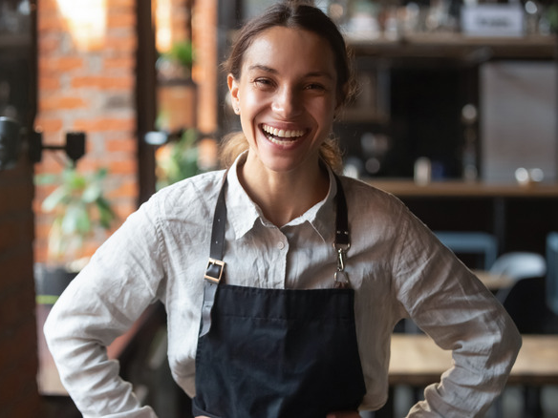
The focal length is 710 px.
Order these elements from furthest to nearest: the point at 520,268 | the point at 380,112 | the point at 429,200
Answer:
1. the point at 380,112
2. the point at 429,200
3. the point at 520,268

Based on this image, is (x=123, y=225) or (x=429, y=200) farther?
(x=429, y=200)

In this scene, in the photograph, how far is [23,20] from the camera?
4.67ft

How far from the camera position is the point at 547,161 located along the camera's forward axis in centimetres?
664

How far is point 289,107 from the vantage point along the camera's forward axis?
113 cm

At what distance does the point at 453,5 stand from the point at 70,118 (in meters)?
4.37

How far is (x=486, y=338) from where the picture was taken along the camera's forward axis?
1.24 m

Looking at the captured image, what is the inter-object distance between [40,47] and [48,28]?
0.33 ft

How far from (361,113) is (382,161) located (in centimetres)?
53

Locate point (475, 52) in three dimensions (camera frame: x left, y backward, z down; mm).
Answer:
(-1642, -6062, -1316)

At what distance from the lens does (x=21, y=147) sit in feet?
4.43

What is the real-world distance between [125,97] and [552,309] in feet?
12.2

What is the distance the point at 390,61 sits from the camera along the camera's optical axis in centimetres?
681

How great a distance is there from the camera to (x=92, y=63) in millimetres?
3126

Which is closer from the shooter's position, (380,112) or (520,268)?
(520,268)

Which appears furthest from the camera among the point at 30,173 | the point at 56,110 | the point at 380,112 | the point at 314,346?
the point at 380,112

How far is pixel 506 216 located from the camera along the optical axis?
5.71 meters

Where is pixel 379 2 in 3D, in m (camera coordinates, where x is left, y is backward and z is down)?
(-0.88, -6.30, -1.81)

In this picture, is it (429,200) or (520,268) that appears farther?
(429,200)

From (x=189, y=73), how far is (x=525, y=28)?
292 cm

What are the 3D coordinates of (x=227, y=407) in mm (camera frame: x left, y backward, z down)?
(89, -1246, 347)

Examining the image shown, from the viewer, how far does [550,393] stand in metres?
4.05

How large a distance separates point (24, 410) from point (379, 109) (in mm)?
5893
